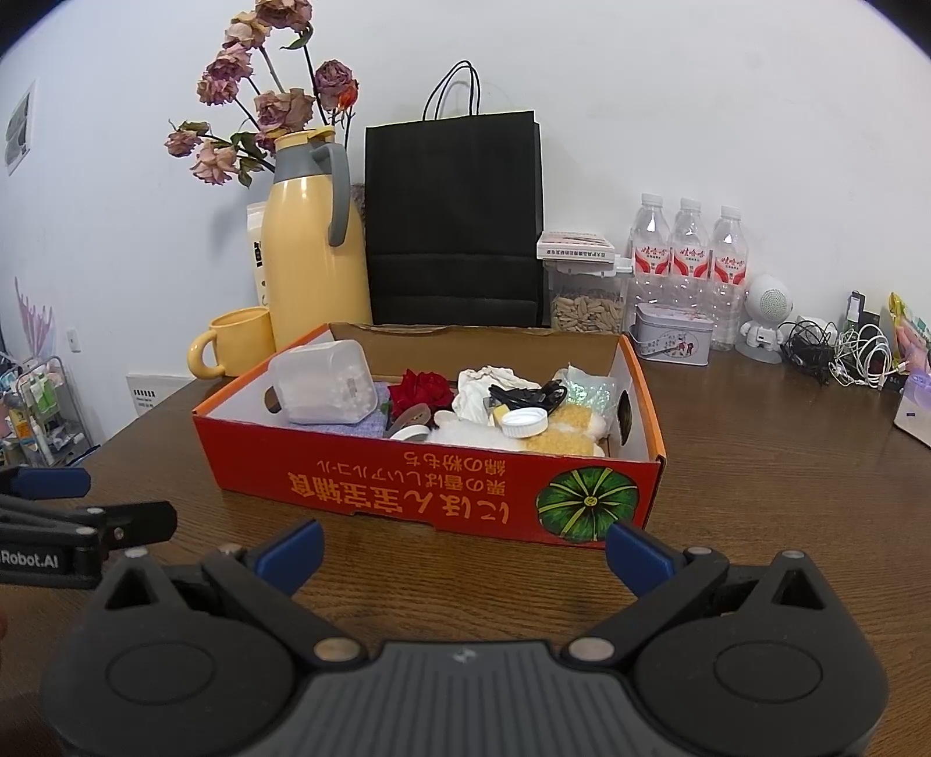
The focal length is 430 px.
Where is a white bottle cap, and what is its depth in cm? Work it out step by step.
Pixel: (528, 421)
Edge pixels: (500, 425), (547, 420)
Size in the image = sqrt((547 - 500)^2 + (425 - 420)^2) = 47 px
Real size: about 3.0 cm
Distance = focal length * real size / size in the image = 430 * 3.0 / 47 = 27.4 cm
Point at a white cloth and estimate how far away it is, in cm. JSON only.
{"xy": [473, 382], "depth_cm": 35.7}
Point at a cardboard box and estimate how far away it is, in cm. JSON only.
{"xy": [505, 495], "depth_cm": 25.0}
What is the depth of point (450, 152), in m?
0.512
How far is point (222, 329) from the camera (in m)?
0.508
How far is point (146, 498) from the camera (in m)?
0.309
